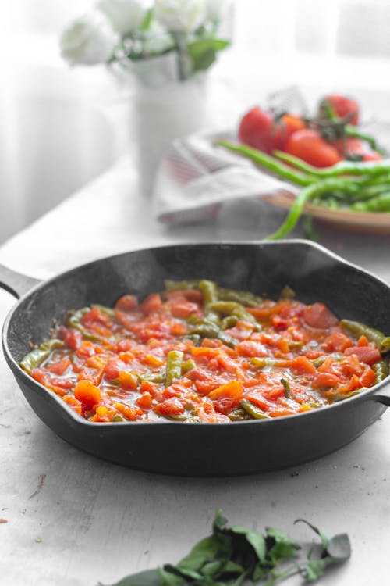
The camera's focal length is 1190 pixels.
The flower vase nearer to the lens than point (310, 9)?
1) Yes
2) No
Answer:
1
So how far away from us is the red tomato @ (312, 148) in this picture?
1) 2.47 metres
2) 1.34 metres
3) 8.31 metres
4) 4.53 metres
Answer:
2
So how far away from us is point (339, 123) in this picture?
1) 1.37 metres
2) 3.00 metres
3) 0.28 metres
4) 0.62 metres
Answer:
1
Please report how much more distance separates the camera from point (182, 184) than from point (43, 330).
1) 0.31 metres
2) 0.19 metres
Answer:
1
How far is the red tomato @ (312, 148) to the flower vase @ (162, 113)?
1) 0.12 metres
2) 0.18 metres
Answer:
2
Distance between point (43, 330) and point (182, 184) please
1) 0.37 metres
2) 0.19 metres
Answer:
1
